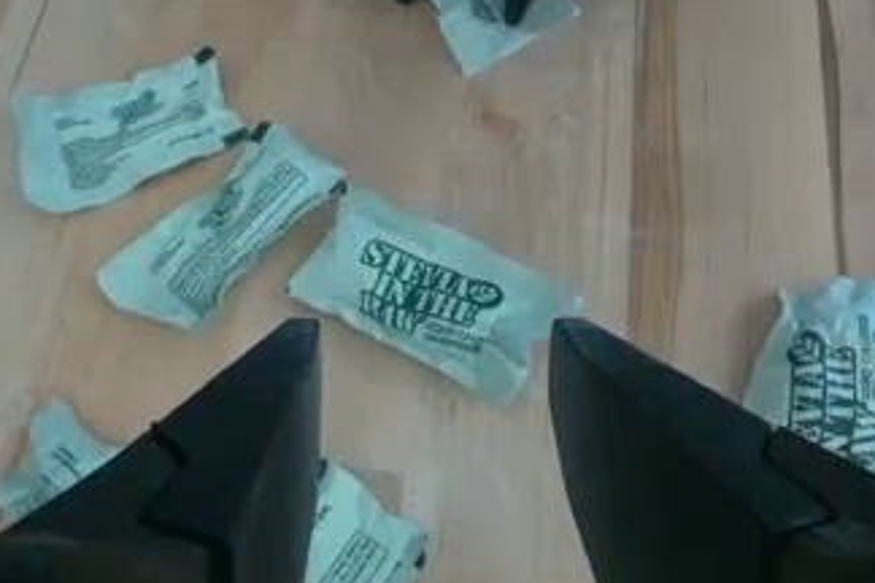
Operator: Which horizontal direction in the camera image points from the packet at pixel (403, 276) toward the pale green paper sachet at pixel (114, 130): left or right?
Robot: Left
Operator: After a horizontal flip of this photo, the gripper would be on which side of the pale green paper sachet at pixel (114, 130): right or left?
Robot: Left
